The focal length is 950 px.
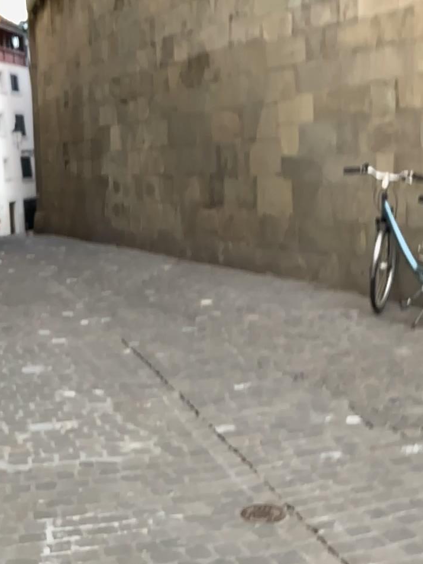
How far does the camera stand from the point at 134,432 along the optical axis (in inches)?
183

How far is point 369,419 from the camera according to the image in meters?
4.57

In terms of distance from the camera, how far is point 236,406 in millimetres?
4977

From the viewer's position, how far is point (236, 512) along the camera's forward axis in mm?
3661

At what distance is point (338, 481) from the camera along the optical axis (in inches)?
156

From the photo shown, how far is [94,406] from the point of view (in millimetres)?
5018

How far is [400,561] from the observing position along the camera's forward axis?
3.15 metres
